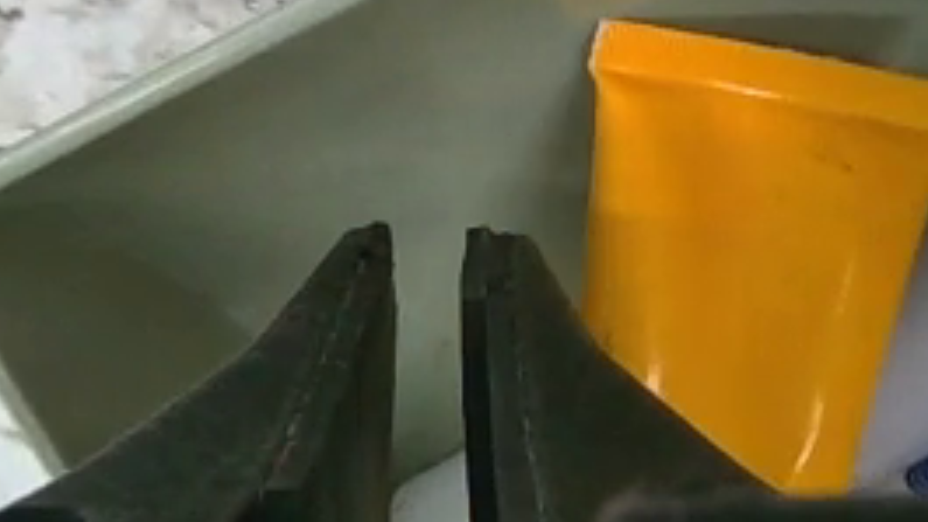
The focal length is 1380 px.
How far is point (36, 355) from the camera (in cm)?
14.3
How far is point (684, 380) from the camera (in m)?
0.165
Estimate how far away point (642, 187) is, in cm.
16.4
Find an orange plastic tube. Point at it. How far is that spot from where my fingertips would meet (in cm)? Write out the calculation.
Where the fingertips would meet: pixel (440, 271), depth: about 14.9 cm
Orange plastic tube: pixel (768, 176), depth: about 16.5 cm
Forward = object depth - fingertip depth = 16.5 - 14.9 = 1.6 cm
Right of the fingertips: about 3.9 cm
Down from the fingertips: about -0.9 cm
Distance = sqrt(forward^2 + right^2 + down^2) = sqrt(1.6^2 + 3.9^2 + (-0.9)^2) = 4.3 cm
